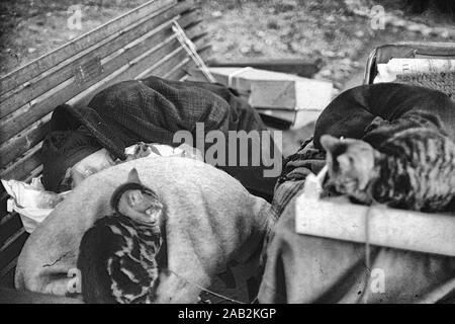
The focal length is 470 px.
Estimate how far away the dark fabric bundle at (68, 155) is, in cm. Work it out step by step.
Edges: (57, 130), (57, 193)
Real size ≈ 27.8 cm
Size in the image = 193 - 130 = 63 px
Distance = focal length · real size / size in the image = 470 · 27.8 / 63 = 207.4 cm
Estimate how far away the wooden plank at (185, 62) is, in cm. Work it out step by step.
Edges: (164, 75), (212, 76)
Real size ≈ 37.2 cm
Size in the image = √((212 - 164)² + (76 - 75)²) = 48 px
Distance = focal length · real size / size in the image = 470 · 37.2 / 48 = 364.2 cm
